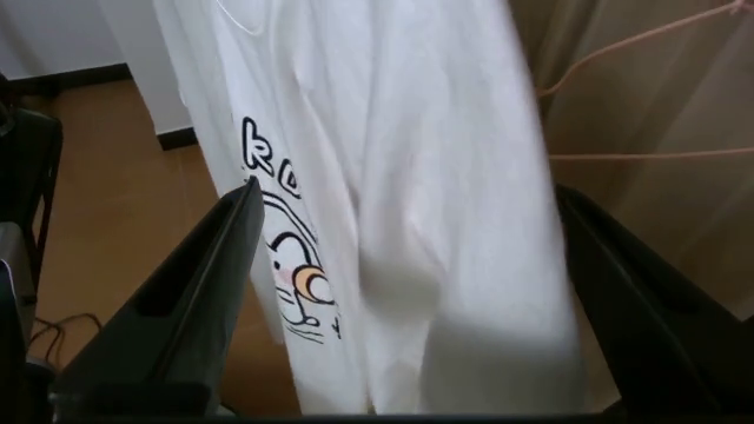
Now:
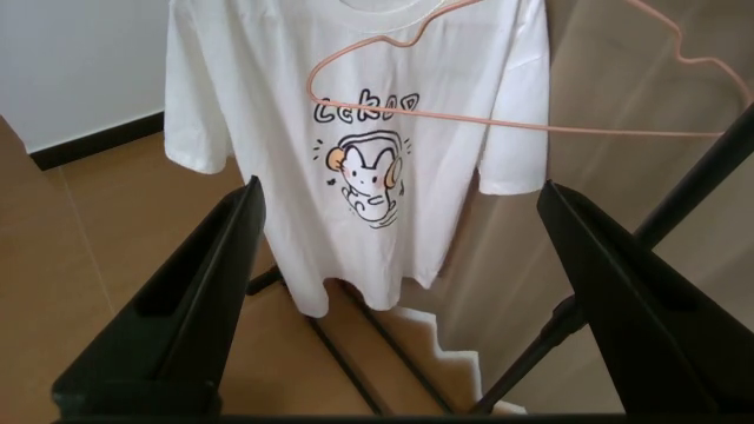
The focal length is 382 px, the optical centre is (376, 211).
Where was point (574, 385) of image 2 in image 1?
out of view
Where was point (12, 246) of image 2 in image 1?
[132, 212]
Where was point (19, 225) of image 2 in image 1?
[140, 195]
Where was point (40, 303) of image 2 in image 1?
[146, 265]
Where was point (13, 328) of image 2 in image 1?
[123, 282]
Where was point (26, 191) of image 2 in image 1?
[149, 167]
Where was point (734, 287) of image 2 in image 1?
out of view
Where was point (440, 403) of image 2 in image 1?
out of view
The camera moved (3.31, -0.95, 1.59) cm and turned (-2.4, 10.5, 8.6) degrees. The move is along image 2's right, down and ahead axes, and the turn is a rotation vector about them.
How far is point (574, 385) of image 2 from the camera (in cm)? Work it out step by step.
Match in image 1: out of view, so can't triangulate
Estimated depth ≈ 84.2 cm
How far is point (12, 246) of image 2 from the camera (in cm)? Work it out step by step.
Match in image 1: (132, 212)
Lens distortion: too large to triangulate
Estimated depth ≈ 129.4 cm
